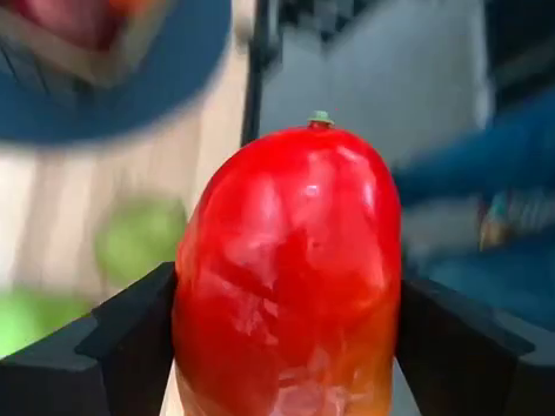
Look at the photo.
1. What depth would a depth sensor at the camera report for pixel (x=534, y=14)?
190.4 cm
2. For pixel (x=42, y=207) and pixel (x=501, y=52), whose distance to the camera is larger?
pixel (x=501, y=52)
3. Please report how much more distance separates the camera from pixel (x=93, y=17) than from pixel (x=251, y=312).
20.3 cm
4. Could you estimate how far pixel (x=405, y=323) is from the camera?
9.0 cm
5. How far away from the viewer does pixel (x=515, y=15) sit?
198.7 cm
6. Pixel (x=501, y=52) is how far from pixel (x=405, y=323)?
236.5 cm
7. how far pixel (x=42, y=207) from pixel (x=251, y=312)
29.1 cm
